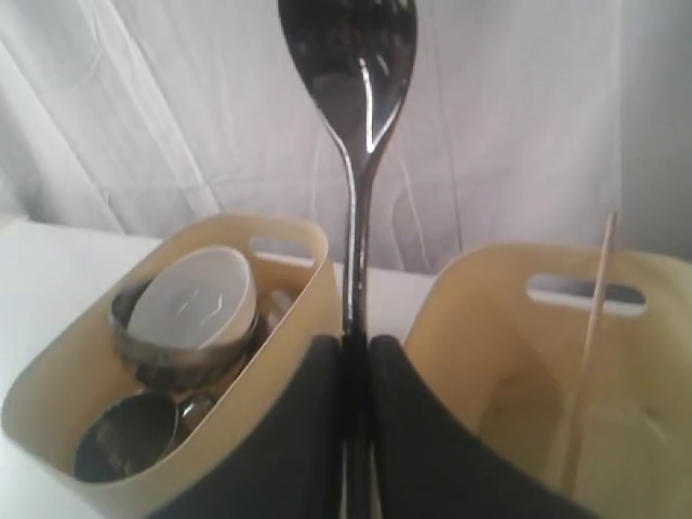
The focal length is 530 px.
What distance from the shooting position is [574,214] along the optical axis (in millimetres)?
542

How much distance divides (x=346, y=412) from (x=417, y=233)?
1.814ft

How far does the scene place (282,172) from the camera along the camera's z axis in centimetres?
67.7

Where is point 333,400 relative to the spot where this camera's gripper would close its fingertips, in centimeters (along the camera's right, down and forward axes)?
(-0.1, -0.4, -2.8)

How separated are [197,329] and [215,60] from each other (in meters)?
0.338

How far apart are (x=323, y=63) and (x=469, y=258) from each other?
28.3 centimetres

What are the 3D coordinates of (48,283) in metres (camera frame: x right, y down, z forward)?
(-0.410, 0.063, 0.745)

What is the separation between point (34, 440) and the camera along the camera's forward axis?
0.372 meters

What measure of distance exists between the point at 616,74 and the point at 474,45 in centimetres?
12.1

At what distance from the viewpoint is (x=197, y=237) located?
0.493 m

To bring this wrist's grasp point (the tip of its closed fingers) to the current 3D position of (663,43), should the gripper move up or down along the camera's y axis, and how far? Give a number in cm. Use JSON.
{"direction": "up", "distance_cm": 18.4}

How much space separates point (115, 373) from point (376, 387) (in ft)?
1.331

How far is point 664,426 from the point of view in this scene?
1.275 ft

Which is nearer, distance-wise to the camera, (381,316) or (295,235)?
(295,235)

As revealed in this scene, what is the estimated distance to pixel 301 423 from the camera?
0.082 m

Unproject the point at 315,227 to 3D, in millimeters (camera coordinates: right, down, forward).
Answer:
(-24, -9, 435)

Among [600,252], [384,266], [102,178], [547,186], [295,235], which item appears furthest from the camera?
[102,178]

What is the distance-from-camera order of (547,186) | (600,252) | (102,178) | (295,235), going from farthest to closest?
(102,178)
(547,186)
(295,235)
(600,252)

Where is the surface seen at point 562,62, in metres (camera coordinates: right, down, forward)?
(0.187, -0.151, 0.460)

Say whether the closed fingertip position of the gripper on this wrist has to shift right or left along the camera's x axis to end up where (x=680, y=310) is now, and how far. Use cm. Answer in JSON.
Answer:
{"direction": "right", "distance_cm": 21.1}

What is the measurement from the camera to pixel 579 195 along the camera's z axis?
1.730ft

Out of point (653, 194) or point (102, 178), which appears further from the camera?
point (102, 178)

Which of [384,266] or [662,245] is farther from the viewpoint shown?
[384,266]

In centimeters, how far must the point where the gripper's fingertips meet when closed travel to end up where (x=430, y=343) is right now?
25.2

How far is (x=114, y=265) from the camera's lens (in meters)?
0.746

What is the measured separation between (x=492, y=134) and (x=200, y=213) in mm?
461

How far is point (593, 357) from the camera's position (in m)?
0.409
